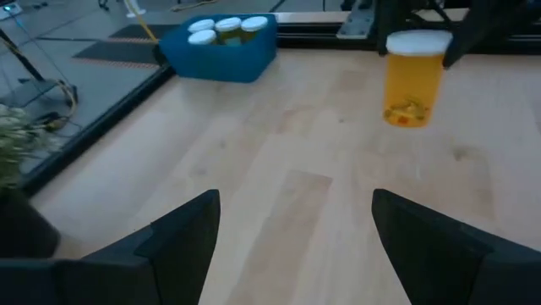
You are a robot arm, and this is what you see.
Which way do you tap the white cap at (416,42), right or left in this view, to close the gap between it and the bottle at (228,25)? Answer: Left
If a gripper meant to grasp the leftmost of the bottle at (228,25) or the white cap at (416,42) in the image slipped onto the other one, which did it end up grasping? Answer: The white cap
